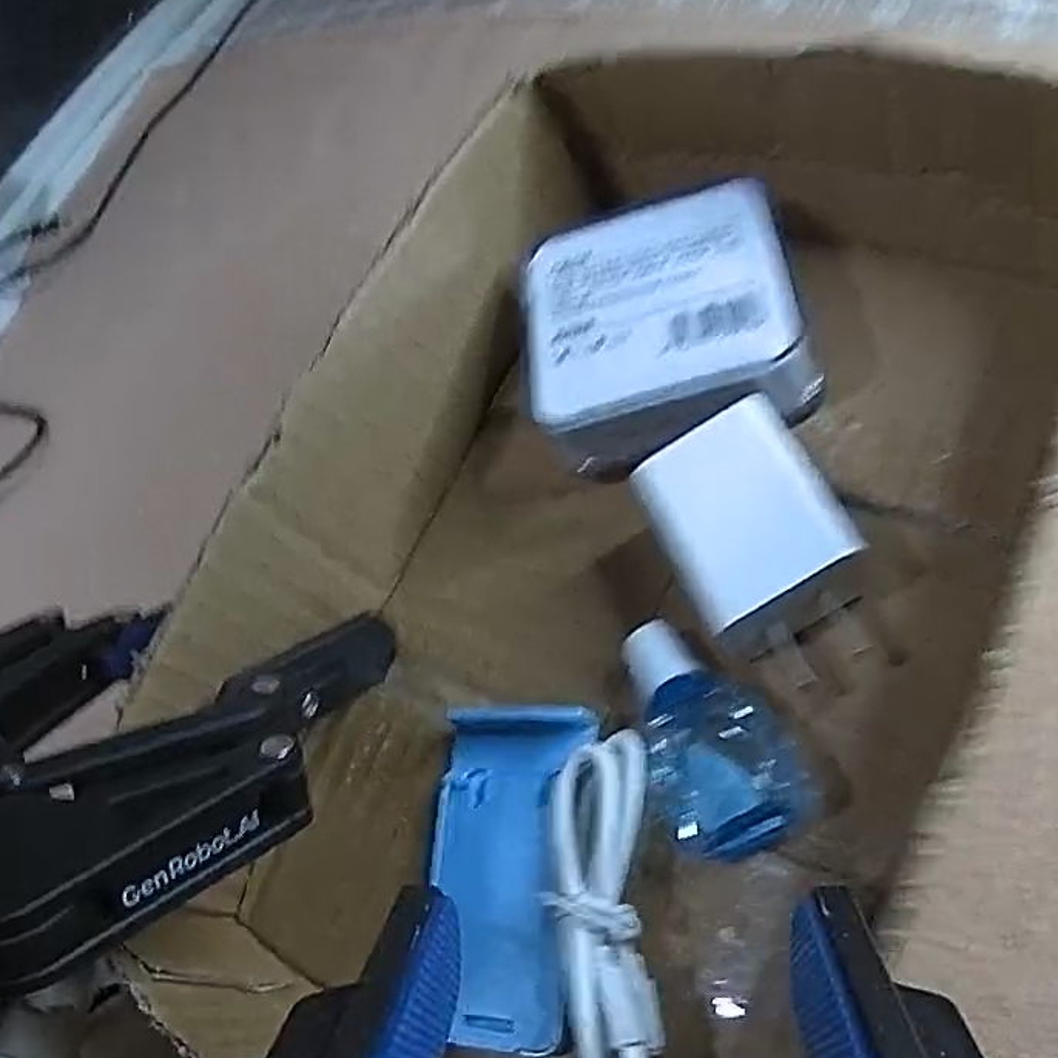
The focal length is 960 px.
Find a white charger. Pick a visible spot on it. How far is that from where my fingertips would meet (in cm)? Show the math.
Where the fingertips would meet: at (629, 928), depth ~ 12.9 cm
White charger: at (767, 552), depth ~ 19.4 cm
Ahead = object depth - fingertip depth = 19.4 - 12.9 = 6.5 cm
Right of the fingertips ~ 2.9 cm
Down from the fingertips ~ -6.0 cm
Distance = sqrt(ahead**2 + right**2 + down**2) = sqrt(6.5**2 + 2.9**2 + (-6.0)**2) = 9.3 cm
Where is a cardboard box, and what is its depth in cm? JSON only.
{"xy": [938, 198], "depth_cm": 21.4}
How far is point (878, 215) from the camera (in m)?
0.228
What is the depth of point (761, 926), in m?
0.189
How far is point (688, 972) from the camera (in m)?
0.191
